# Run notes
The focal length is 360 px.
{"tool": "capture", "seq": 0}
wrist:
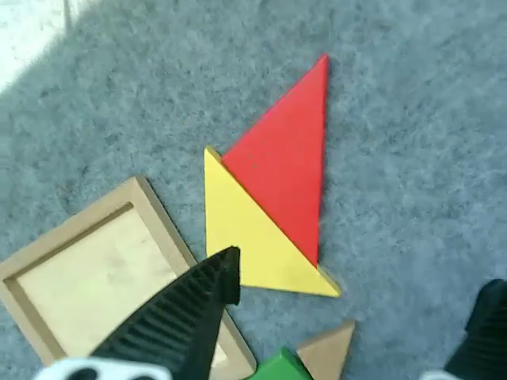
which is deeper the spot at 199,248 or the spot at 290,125 spot at 199,248
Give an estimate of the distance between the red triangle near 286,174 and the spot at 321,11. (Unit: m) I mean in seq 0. 0.073
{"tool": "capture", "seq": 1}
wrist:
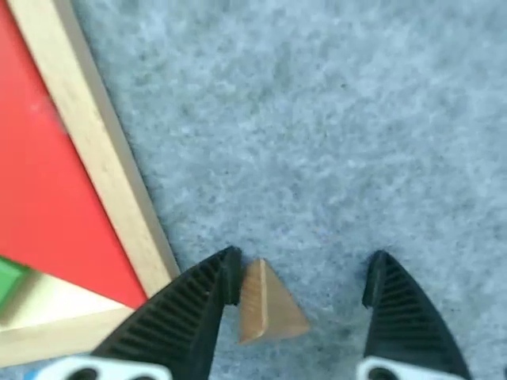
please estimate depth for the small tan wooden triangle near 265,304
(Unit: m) 0.104
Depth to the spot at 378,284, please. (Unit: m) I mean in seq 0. 0.175
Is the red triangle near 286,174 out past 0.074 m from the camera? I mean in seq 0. Yes.
